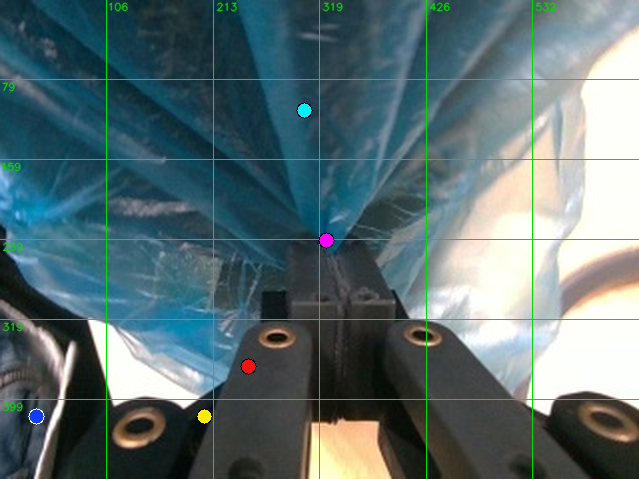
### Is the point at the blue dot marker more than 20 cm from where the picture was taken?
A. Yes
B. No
A

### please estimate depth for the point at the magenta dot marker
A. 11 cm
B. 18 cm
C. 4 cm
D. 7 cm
A

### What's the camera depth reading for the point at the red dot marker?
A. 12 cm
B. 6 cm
B

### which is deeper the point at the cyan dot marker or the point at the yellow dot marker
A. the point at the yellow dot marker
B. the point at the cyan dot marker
B

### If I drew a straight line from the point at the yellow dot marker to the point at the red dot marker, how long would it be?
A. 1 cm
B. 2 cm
A

